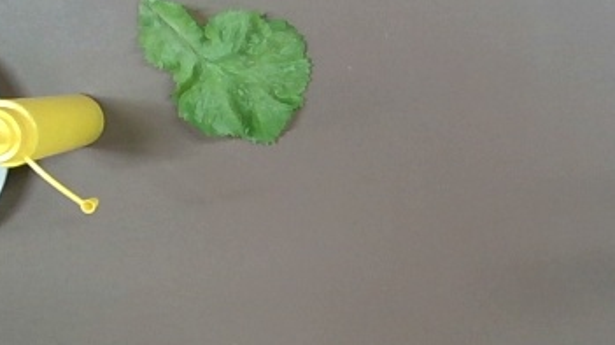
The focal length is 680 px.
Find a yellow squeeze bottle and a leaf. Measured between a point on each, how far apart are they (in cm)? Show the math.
Yellow squeeze bottle: at (11, 132), depth: about 46.0 cm
Leaf: at (240, 70), depth: about 59.5 cm
Gap in the image plane: about 14.7 cm
Depth gap = 59.5 - 46.0 = 13.5 cm
Distance = sqrt(gap in the image plane^2 + depth gap^2) = sqrt(14.7^2 + 13.5^2) = 20.0 cm
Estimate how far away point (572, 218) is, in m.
0.63
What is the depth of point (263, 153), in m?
0.61
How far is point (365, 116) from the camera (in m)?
0.61
